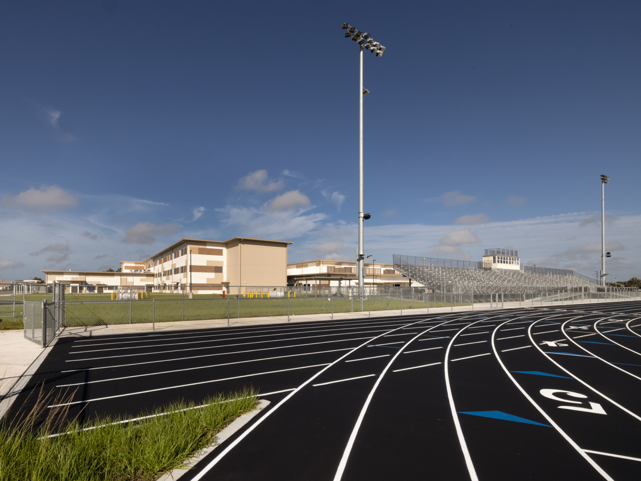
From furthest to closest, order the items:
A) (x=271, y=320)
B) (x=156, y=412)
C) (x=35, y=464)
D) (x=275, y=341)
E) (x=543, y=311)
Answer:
(x=543, y=311), (x=271, y=320), (x=275, y=341), (x=156, y=412), (x=35, y=464)

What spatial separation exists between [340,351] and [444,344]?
4441mm

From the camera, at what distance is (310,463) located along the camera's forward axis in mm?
5142

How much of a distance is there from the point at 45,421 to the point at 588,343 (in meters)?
18.0

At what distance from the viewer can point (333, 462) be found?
17.0 ft

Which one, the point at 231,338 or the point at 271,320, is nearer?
the point at 231,338

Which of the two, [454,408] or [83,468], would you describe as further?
[454,408]

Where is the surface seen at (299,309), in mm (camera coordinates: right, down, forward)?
(-1789, 6002, 33749)

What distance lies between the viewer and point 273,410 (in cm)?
721

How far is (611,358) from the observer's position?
491 inches

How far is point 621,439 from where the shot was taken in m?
5.94

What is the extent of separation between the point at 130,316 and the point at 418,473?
67.2 ft

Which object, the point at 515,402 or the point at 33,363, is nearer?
the point at 515,402

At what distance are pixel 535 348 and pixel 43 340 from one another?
59.1 feet

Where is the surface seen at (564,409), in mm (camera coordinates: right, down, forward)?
(4610, 3204, 7323)

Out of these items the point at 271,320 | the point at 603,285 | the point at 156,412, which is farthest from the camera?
the point at 603,285

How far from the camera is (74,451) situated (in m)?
4.81

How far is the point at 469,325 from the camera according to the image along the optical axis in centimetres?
2235

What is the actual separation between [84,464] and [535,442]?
6.16m

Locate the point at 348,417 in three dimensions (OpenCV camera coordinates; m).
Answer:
(0.50, 3.14, 6.91)

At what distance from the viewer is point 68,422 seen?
20.5 ft

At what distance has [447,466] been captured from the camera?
16.7 ft

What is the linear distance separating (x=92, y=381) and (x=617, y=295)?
7307 cm
